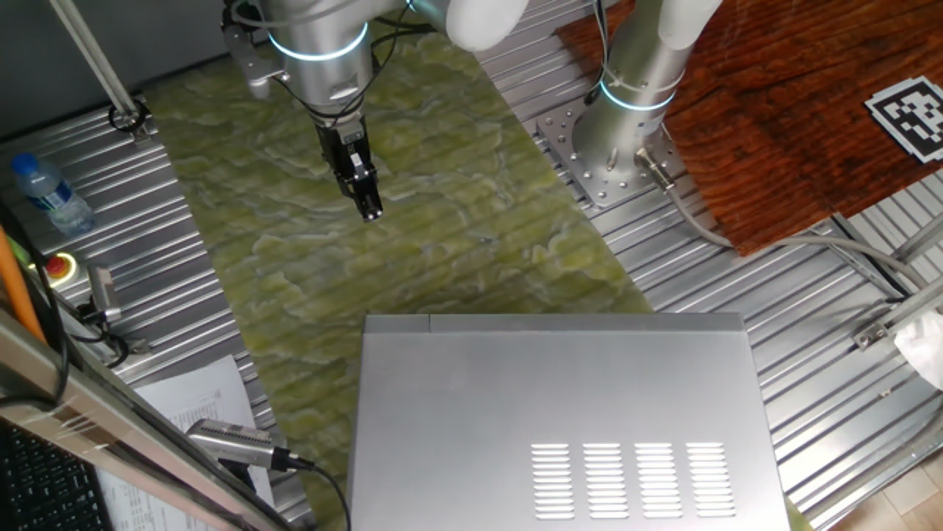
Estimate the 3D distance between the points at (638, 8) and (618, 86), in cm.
14.1
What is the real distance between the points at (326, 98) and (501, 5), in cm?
22.0
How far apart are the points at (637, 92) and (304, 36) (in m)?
0.581
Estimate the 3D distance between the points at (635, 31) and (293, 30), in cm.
53.4
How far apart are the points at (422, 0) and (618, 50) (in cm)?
47.8
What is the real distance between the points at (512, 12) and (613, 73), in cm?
45.4
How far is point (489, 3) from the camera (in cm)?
61.0
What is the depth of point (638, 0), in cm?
93.7
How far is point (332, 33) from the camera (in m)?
0.654
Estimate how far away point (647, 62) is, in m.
0.997
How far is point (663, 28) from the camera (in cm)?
93.2
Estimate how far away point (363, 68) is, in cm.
72.6
